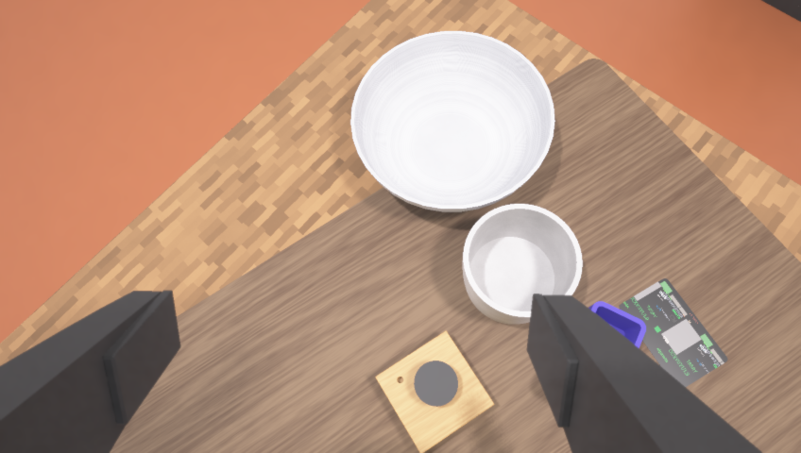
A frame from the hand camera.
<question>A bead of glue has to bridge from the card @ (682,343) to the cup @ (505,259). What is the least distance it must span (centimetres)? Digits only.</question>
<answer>5.6</answer>
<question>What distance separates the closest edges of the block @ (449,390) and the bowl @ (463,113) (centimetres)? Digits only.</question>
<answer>10.4</answer>
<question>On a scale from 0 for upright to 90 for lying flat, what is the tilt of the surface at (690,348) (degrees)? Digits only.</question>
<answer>90</answer>
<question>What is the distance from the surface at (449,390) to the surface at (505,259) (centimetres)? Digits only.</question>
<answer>14.0</answer>
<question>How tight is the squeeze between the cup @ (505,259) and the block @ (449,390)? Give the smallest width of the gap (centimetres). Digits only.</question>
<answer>3.5</answer>
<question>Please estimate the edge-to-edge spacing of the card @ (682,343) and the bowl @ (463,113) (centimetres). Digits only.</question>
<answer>14.3</answer>
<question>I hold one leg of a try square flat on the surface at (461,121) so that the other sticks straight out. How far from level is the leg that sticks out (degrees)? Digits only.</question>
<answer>89</answer>
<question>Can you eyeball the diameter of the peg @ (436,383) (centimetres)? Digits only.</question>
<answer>3.6</answer>
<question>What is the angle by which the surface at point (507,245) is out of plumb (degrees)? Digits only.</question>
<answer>90</answer>
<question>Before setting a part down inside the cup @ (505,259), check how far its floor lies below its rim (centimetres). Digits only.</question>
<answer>6.6</answer>
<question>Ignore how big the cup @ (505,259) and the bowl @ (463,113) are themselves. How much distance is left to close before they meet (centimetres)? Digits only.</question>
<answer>0.8</answer>
